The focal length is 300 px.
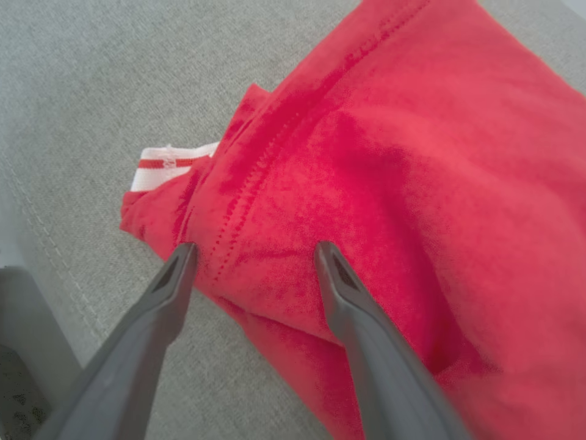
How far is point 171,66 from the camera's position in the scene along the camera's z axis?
15.1 centimetres

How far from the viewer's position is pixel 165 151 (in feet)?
0.39

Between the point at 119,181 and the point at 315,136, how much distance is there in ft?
0.30

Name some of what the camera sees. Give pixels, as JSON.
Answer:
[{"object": "folded red garment", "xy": [423, 183]}]

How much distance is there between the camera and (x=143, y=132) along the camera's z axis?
140mm

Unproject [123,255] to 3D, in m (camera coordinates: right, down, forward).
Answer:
(-0.076, 0.016, 0.126)

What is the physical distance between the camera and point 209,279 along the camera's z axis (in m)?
0.11

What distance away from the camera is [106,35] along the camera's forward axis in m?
0.16

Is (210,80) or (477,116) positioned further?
(210,80)

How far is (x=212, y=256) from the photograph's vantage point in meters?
0.11

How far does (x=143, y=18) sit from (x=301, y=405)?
20.6cm

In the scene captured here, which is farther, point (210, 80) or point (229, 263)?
point (210, 80)

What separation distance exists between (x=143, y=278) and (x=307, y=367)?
7.7cm

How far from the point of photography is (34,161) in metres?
0.14

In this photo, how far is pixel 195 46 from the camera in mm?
156

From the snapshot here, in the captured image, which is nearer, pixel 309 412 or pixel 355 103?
pixel 309 412

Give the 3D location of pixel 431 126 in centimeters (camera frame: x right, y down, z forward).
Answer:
(5.4, -3.6, 12.4)

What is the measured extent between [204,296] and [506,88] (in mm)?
152
